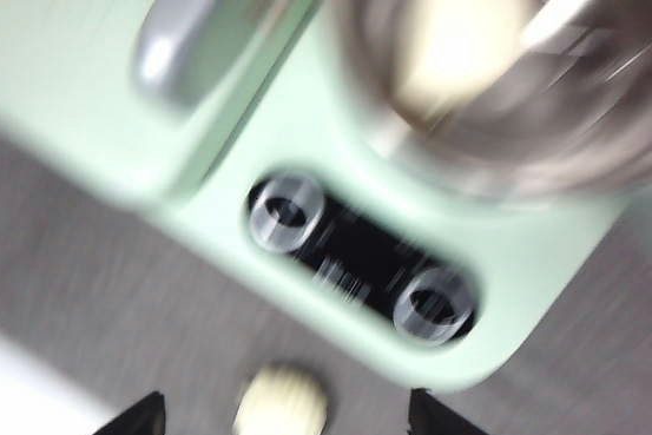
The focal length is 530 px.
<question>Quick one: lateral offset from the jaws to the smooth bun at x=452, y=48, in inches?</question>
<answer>2.4in right</answer>
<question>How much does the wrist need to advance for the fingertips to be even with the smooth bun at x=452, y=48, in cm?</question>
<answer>11.1cm</answer>
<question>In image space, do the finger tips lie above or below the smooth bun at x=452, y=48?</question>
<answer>below</answer>
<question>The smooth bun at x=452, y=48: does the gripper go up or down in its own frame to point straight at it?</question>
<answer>up</answer>
